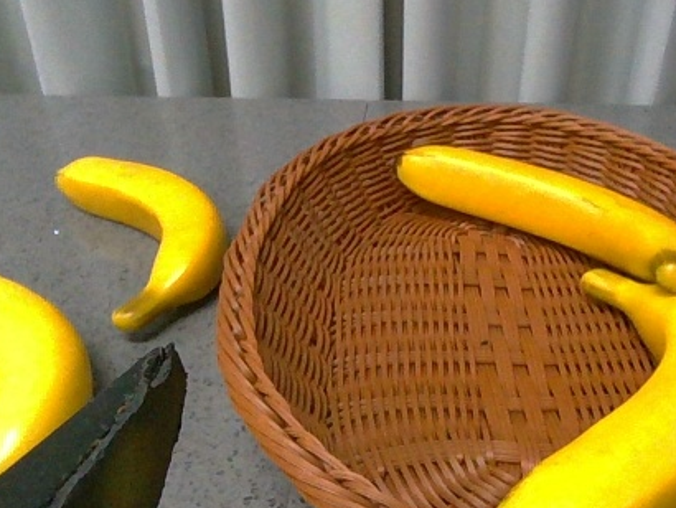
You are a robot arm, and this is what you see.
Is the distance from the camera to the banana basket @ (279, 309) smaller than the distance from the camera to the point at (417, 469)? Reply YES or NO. NO.
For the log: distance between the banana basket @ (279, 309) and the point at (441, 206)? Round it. My estimate is 0.17 meters.
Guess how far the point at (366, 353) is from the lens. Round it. It's 0.32 meters away.
